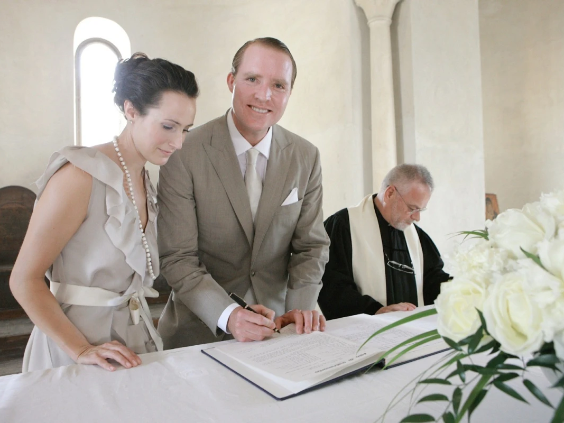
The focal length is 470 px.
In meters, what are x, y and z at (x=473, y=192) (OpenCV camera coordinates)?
(2.44, -0.24, 6.00)

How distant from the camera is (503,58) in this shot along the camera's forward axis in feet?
30.6

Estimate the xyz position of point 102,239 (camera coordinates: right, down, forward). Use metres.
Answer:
(-0.65, 0.10, 1.70)

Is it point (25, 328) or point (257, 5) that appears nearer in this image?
point (25, 328)

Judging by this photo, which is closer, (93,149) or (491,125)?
(93,149)

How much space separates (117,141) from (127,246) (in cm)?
47

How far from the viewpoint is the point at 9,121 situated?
277 inches

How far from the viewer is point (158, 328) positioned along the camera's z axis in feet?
7.50

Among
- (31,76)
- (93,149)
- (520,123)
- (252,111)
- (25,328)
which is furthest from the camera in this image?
(520,123)

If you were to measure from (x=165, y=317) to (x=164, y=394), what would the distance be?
1.10m

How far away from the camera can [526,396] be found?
1203mm

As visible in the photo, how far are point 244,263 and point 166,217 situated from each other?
434 mm

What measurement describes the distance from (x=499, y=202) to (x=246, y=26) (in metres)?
5.89

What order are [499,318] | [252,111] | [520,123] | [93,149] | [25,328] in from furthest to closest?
[520,123], [25,328], [252,111], [93,149], [499,318]

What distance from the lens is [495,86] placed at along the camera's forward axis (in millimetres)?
9394

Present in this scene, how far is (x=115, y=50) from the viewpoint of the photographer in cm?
800

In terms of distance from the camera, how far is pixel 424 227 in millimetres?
5566

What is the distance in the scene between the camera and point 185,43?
7.91 m

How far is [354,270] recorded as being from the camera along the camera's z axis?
335 centimetres

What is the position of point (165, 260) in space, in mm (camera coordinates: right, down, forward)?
(-500, 209, 2013)

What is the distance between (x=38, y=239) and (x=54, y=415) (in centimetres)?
68

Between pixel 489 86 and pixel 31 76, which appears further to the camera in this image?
pixel 489 86

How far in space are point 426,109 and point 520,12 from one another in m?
5.25
